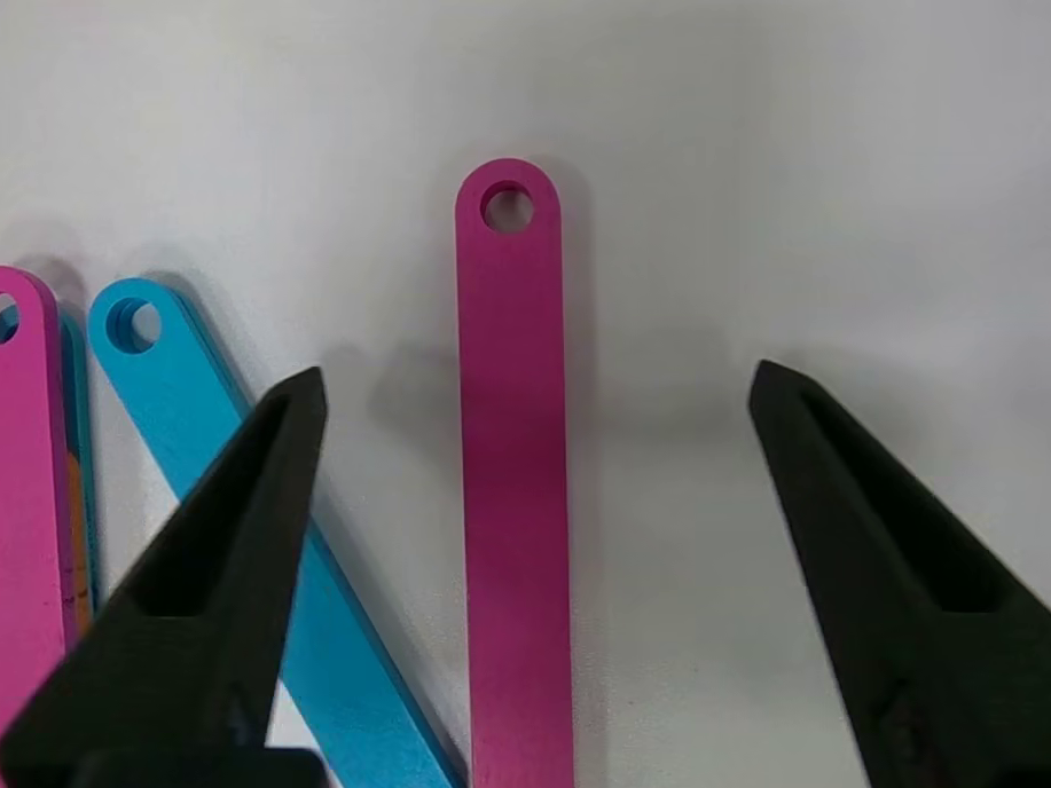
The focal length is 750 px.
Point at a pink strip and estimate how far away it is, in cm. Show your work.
Location: (508, 265)
Opposite edges: (464, 488), (565, 485)
Size in pixels = √((565 - 464)² + (488 - 485)²) = 101 px
Actual size ≈ 1.7 cm
Distance from the camera = focal length × actual size / size in pixels = 750 × 1.7 / 101 = 12.6 cm
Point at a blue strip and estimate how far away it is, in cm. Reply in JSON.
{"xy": [182, 399], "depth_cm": 13.3}
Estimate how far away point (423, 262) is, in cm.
13.6
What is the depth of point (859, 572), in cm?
8.9
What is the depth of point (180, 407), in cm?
13.3
